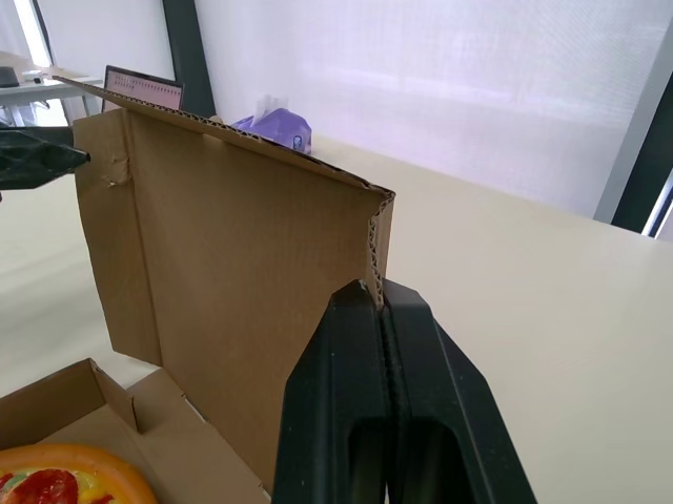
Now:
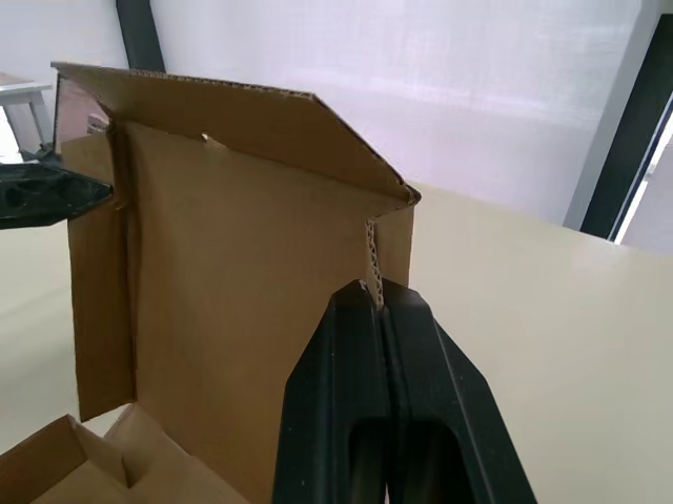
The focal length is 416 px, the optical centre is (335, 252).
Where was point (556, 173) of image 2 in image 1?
[588, 171]
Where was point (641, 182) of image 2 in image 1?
out of view
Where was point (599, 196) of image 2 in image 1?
[633, 196]
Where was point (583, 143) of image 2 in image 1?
[617, 139]
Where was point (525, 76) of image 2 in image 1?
[557, 69]
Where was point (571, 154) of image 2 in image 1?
[604, 151]
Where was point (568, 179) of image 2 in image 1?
[600, 177]
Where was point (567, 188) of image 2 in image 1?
[599, 187]
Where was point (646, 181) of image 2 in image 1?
out of view
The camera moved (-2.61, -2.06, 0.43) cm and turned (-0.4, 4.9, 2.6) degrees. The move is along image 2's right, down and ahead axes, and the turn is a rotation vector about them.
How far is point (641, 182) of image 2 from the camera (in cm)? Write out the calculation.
In image 1: out of view, so can't triangulate
Depth ≈ 63.3 cm
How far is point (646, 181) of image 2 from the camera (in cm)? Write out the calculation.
In image 1: out of view, so can't triangulate
Depth ≈ 63.4 cm
